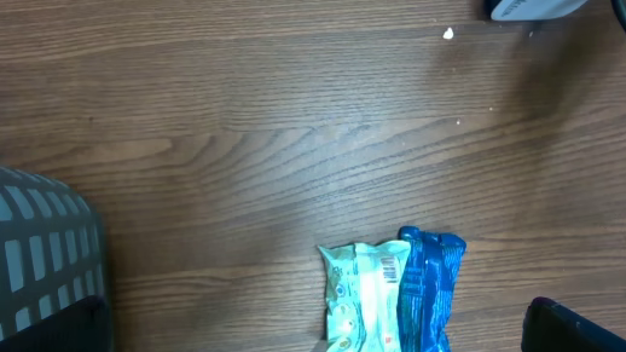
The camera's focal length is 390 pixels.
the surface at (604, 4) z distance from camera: 0.413 m.
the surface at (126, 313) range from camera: 0.356 m.
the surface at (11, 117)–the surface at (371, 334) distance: 0.377 m.
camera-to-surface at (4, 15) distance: 0.352 m.
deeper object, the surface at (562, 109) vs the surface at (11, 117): The surface at (562, 109).
